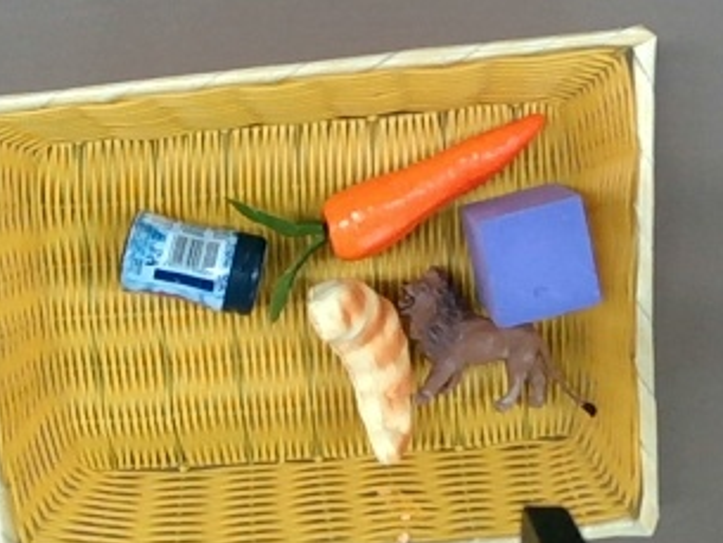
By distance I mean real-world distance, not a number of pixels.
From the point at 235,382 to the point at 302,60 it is 20 cm.
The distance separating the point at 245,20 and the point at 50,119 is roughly 13 cm.
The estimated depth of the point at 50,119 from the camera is 48 cm.
